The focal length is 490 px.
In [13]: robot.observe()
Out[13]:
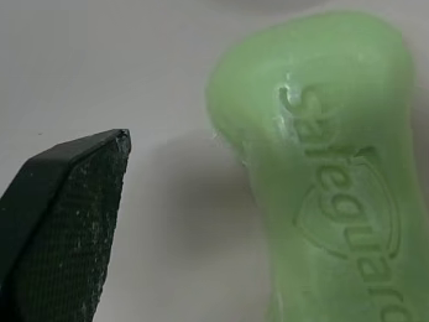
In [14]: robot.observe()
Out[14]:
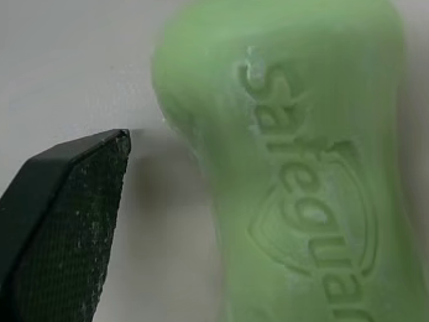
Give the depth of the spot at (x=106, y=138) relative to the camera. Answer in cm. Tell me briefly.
The spot at (x=106, y=138) appears at a camera distance of 9.4cm.
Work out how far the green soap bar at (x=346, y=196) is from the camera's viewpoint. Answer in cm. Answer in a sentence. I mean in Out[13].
In camera coordinates, the green soap bar at (x=346, y=196) has a depth of 9.5cm.
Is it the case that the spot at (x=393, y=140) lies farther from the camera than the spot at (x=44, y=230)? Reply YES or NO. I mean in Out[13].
YES
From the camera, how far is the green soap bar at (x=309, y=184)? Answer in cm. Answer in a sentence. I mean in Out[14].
The scene depth at the green soap bar at (x=309, y=184) is 8.2cm.
